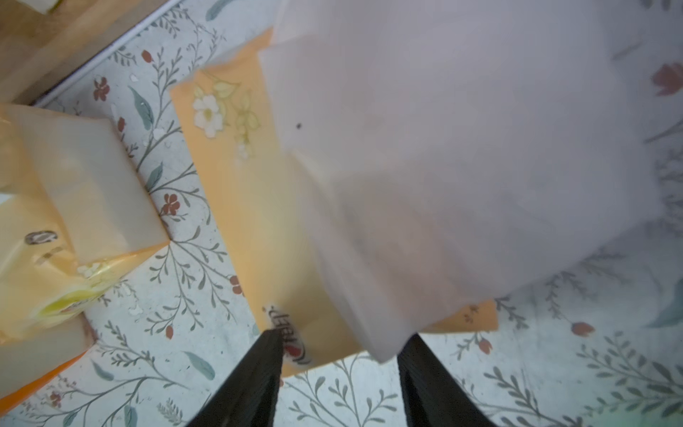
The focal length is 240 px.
The depth of point x=106, y=360 is 20.1 centimeters.
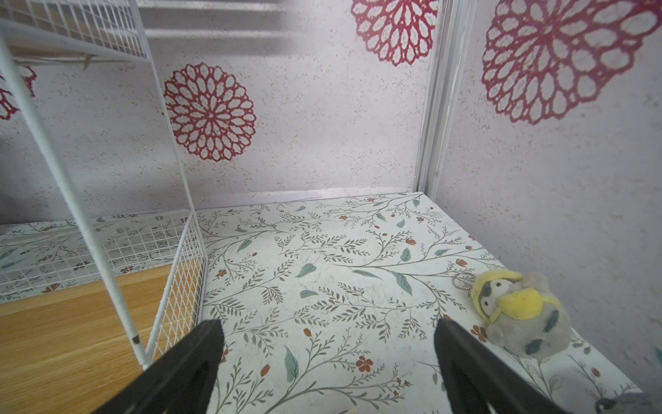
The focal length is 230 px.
The depth of point x=209, y=64 is 42.1 centimeters.
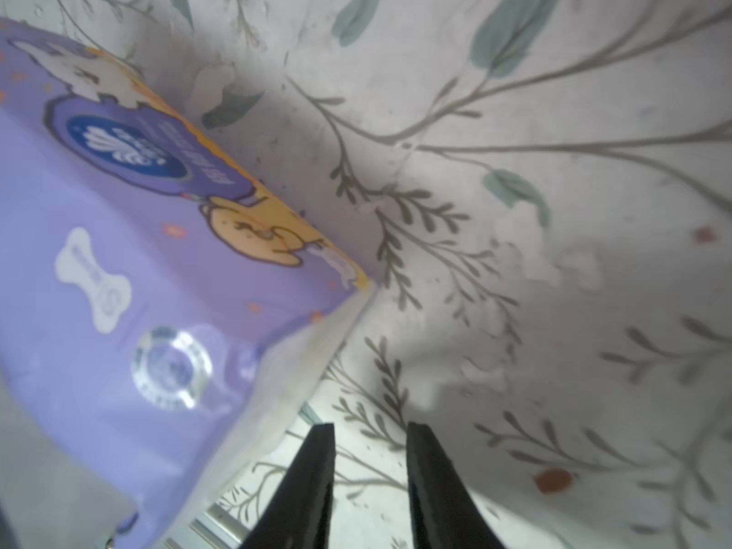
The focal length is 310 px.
The depth of the lavender pack at pixel x=100, y=247 is 6.1 centimeters.
